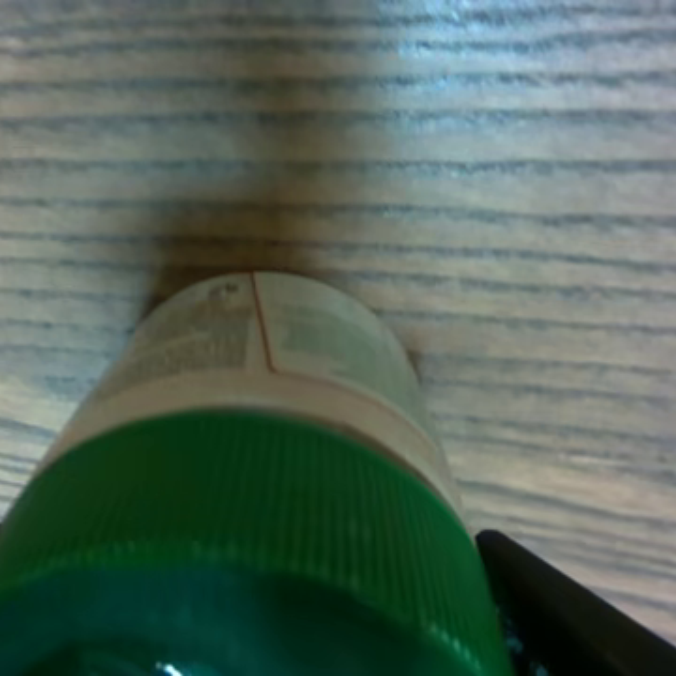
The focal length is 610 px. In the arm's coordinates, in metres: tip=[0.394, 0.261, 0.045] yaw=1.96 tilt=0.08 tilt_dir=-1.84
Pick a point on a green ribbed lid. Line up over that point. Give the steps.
Green ribbed lid: at (211, 500)
Where the gripper would land: (264, 407)
Offset right in the image ≈ -0.002 m
Offset up in the image ≈ 0.029 m (as if seen from straight overhead; perspective puts the point's pixel below the landing spot)
Image right, in the arm's axes = (cos(yaw), sin(yaw)) = (cos(1.96), sin(1.96)) = (-0.379, 0.925)
Image up, in the arm's axes = (-sin(yaw), cos(yaw)) = (-0.925, -0.379)
Move = offset right * image right + offset up * image up = -0.002 * (-0.379, 0.925) + 0.029 * (-0.925, -0.379) = (-0.026, -0.013) m
Target = tip + move = (0.394, 0.261) + (-0.026, -0.013) = (0.368, 0.248) m
Length of the move = sqrt((-0.026)^2 + (-0.013)^2) = 0.029 m
Already lined up (within 0.02 m)? 0.029 >= 0.02, so no
